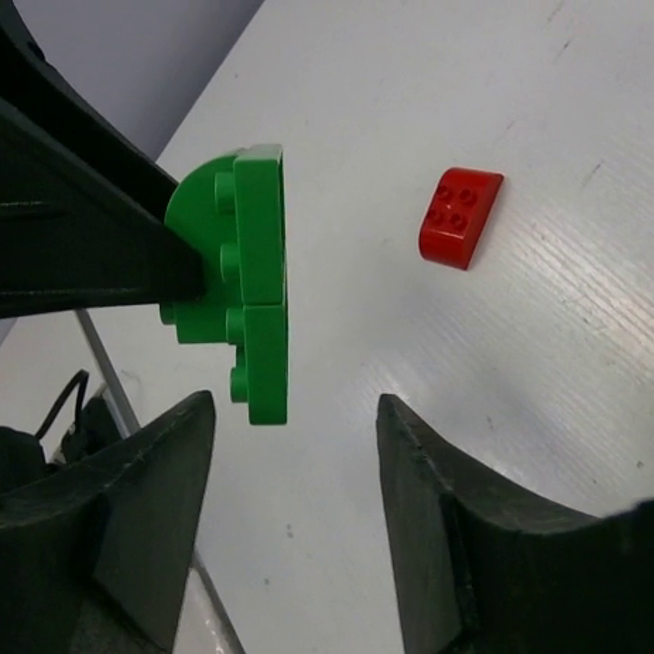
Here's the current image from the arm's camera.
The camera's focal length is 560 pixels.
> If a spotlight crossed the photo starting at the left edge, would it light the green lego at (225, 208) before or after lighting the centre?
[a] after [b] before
[b] before
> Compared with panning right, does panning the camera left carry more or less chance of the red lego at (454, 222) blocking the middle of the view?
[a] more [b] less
[b] less
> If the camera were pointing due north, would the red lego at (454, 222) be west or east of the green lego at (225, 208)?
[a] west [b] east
[b] east
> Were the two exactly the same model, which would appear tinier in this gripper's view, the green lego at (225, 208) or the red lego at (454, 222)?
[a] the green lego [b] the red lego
[b] the red lego
